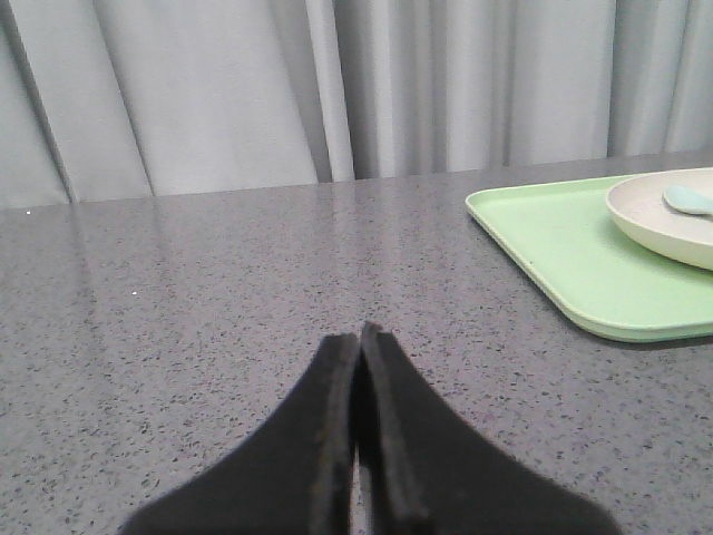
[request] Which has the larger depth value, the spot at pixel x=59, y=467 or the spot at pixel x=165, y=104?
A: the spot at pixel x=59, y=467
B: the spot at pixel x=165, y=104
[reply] B
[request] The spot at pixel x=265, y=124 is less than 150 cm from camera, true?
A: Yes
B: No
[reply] A
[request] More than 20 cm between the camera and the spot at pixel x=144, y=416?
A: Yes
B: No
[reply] A
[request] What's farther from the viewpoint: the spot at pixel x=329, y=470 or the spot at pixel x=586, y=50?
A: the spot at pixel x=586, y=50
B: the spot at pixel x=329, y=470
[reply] A
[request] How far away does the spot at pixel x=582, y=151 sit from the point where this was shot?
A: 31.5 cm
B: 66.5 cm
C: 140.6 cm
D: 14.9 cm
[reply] B
